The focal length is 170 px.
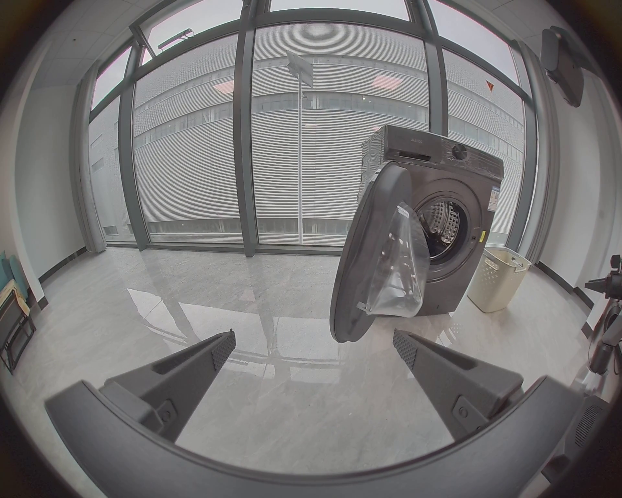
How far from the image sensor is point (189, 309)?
798mm

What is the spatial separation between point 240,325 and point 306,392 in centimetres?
44.4

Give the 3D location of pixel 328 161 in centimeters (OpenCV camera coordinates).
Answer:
(14.4, -64.6, 118.6)

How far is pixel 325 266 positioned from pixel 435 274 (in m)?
0.762

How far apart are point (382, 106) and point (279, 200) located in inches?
43.37

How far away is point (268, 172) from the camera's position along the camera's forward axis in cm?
124.6

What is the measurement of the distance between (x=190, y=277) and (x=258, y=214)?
746 mm

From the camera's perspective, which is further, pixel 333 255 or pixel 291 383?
pixel 333 255

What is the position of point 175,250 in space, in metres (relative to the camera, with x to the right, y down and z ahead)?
(-1.406, 0.036, 1.476)

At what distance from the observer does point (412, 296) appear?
27.7 cm

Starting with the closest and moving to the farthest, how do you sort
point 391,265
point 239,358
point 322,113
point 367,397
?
point 391,265 < point 367,397 < point 239,358 < point 322,113

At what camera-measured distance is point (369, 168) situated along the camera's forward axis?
0.671 metres

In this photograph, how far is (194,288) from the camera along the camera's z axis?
0.970 m

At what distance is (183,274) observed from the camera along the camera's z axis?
3.633ft

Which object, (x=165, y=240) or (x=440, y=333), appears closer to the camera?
(x=440, y=333)

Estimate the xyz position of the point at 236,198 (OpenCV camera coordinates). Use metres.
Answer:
(-0.617, -0.411, 1.322)

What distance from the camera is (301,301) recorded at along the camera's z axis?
3.029ft

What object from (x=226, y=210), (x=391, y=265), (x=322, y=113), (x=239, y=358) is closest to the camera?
(x=391, y=265)

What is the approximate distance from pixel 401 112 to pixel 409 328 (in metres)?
1.469

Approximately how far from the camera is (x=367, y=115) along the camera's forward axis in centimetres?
101.1

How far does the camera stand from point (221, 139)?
1.108 m

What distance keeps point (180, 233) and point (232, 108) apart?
4.299 ft

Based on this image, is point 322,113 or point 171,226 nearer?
point 322,113
